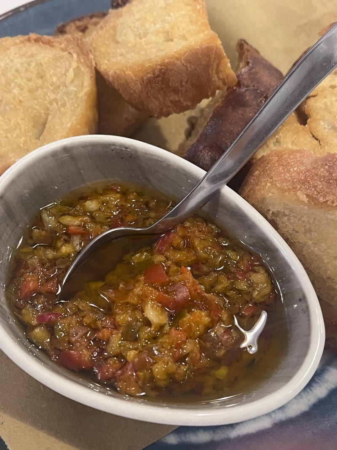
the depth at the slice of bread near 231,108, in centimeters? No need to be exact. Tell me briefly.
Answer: The estimated depth of the slice of bread near 231,108 from the camera is 21 centimetres.
